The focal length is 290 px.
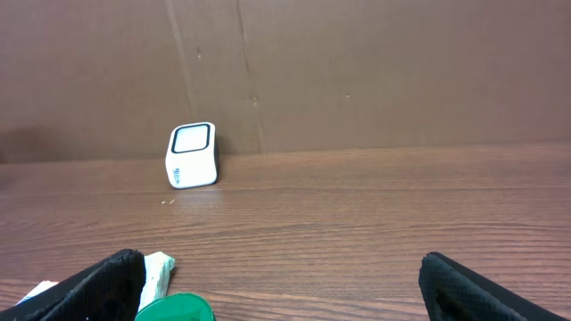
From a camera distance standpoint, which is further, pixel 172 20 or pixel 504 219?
pixel 172 20

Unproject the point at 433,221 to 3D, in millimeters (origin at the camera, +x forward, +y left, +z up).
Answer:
(380, -198, -83)

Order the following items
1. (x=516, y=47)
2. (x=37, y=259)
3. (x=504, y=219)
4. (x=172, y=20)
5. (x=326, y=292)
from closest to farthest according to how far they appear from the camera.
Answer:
1. (x=326, y=292)
2. (x=504, y=219)
3. (x=37, y=259)
4. (x=516, y=47)
5. (x=172, y=20)

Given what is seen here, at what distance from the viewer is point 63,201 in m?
0.552

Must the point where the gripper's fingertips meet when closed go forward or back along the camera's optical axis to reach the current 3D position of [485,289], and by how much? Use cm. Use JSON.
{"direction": "back", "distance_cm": 2.9}

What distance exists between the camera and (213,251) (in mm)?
377

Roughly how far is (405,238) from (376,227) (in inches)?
1.49

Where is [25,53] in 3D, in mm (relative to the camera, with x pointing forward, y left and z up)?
(660, 592, 244)

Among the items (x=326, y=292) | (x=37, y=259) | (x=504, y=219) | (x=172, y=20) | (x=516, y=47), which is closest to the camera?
(x=326, y=292)

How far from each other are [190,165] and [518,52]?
608 mm

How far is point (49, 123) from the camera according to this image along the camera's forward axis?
739mm

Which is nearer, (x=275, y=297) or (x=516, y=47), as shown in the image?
(x=275, y=297)

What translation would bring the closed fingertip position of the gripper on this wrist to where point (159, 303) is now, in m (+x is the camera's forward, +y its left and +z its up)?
(0.114, 0.090, -0.071)

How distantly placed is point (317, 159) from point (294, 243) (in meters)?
0.253

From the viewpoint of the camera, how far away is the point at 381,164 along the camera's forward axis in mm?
540

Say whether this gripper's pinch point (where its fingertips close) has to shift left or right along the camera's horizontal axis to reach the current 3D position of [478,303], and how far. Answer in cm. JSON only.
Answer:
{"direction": "right", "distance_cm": 4.6}

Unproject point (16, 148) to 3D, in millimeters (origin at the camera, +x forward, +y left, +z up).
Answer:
(796, 740, 29)

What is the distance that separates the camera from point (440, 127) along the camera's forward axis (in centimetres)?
57.0

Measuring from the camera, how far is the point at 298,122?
0.616 meters

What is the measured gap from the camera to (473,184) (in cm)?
44.7

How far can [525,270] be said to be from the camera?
0.295 metres

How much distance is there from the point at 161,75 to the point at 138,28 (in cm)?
9.8

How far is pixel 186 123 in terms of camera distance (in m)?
0.665

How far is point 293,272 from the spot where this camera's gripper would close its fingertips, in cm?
25.4

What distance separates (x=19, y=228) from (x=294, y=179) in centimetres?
47.2

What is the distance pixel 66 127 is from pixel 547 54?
1039 mm

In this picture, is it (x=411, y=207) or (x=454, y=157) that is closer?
(x=411, y=207)
